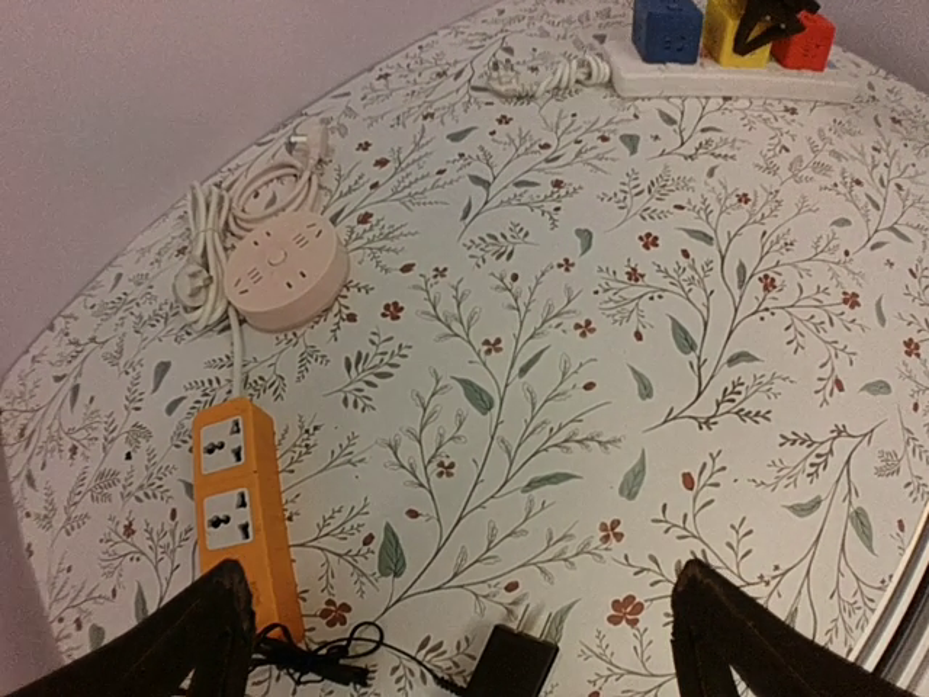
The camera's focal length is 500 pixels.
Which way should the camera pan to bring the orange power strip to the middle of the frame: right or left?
left

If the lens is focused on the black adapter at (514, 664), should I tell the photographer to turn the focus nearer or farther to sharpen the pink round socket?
farther

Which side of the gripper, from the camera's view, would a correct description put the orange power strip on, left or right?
left

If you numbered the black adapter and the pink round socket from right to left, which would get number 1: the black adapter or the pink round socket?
the black adapter

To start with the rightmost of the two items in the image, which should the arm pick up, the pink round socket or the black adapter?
the black adapter

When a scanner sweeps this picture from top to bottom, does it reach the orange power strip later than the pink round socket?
yes

